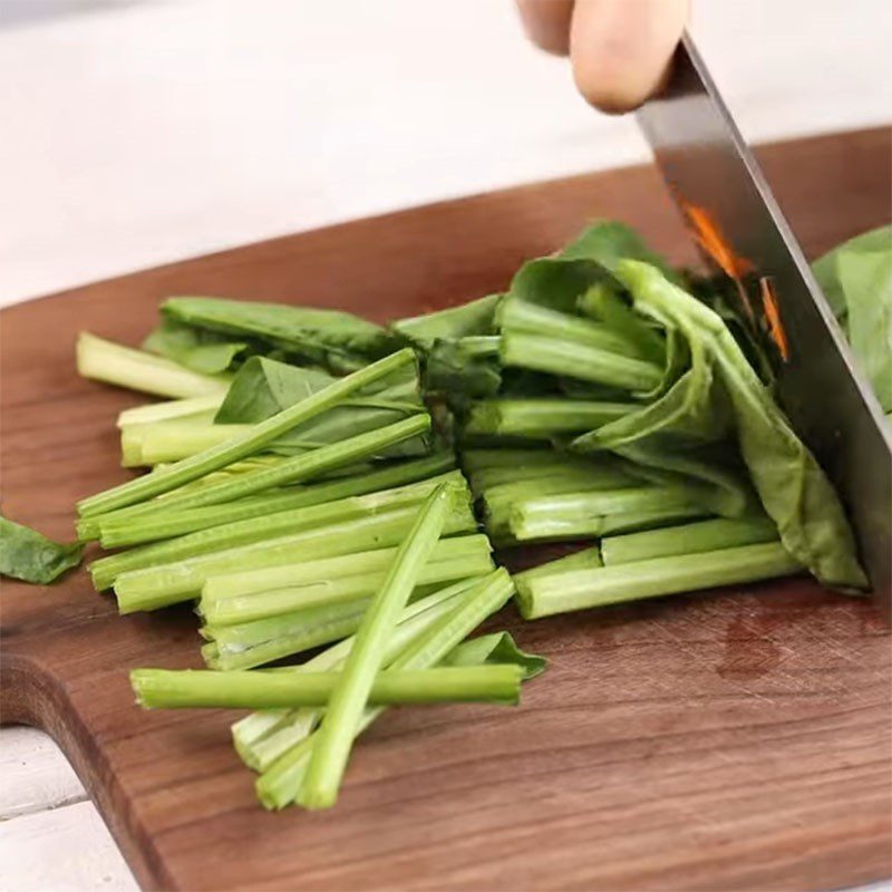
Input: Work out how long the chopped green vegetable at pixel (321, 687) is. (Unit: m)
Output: 0.056 meters.
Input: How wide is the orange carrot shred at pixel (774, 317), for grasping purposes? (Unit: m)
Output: 0.002 meters.
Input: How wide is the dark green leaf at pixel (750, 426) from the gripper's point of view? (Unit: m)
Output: 0.024 meters.
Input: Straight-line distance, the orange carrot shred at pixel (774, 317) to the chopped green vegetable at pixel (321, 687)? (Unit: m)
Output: 0.100 meters.
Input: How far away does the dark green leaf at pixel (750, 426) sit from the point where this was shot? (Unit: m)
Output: 0.372 meters.
